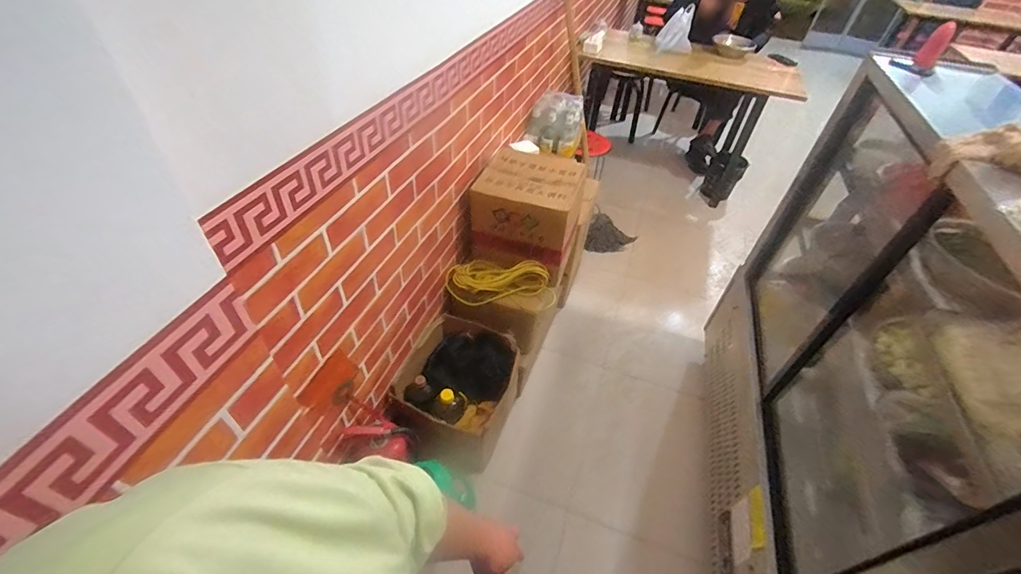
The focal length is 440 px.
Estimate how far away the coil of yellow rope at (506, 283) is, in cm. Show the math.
Edges: (444, 283), (549, 283)
Real size ≈ 36.7 cm
Size in the image = 549 − 444 = 105 px
Distance = focal length × real size ÷ size in the image = 440 × 36.7 ÷ 105 = 153.8 cm
